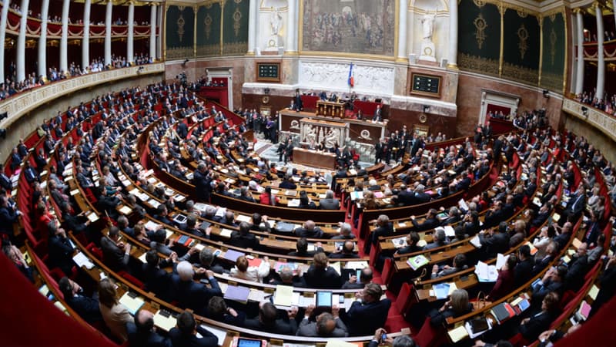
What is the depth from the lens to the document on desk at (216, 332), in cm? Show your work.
Edge pixels: (203, 324), (222, 345)
Real size across the view ~ 35.2 cm
Size in the image = sqrt((222 - 203)**2 + (345 - 324)**2) = 28 px
Focal length ~ 390 px
Depth = focal length * real size / size in the image = 390 * 35.2 / 28 = 490.3 cm
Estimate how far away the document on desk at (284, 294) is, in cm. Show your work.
Edge pixels: (283, 285), (283, 306)
Real size across the view ~ 30.3 cm
Size in the image = 306 - 285 = 21 px
Depth = focal length * real size / size in the image = 390 * 30.3 / 21 = 562.7 cm
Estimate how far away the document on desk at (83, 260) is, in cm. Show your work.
Edge pixels: (75, 254), (90, 269)
Real size across the view ~ 32.5 cm
Size in the image = sqrt((90 - 75)**2 + (269 - 254)**2) = 21 px
Depth = focal length * real size / size in the image = 390 * 32.5 / 21 = 603.6 cm
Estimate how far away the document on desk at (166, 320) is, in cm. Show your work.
Edge pixels: (154, 314), (174, 326)
Real size across the view ~ 30.2 cm
Size in the image = sqrt((174 - 154)**2 + (326 - 314)**2) = 23 px
Depth = focal length * real size / size in the image = 390 * 30.2 / 23 = 512.1 cm
